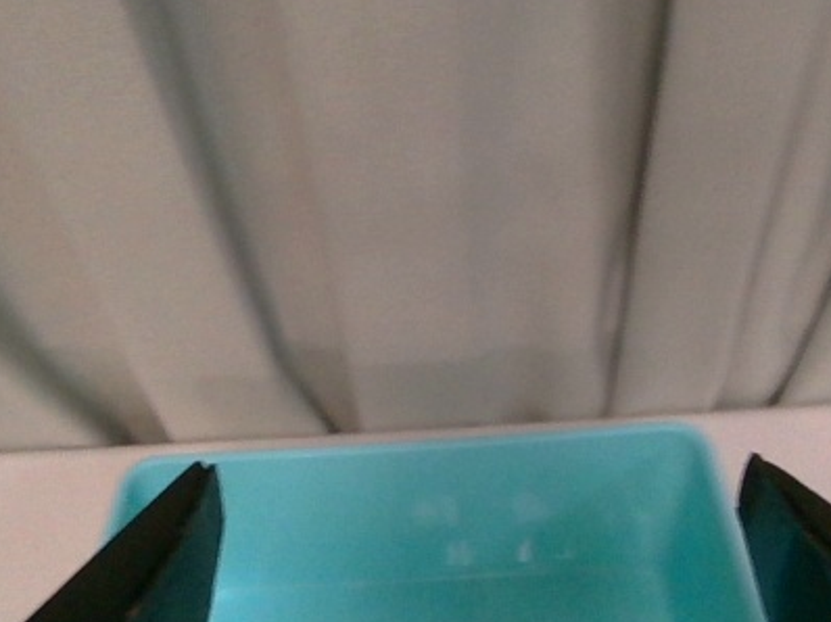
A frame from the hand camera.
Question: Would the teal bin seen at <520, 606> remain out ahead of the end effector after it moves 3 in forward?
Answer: Yes

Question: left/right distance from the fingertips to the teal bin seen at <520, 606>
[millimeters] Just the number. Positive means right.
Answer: +51

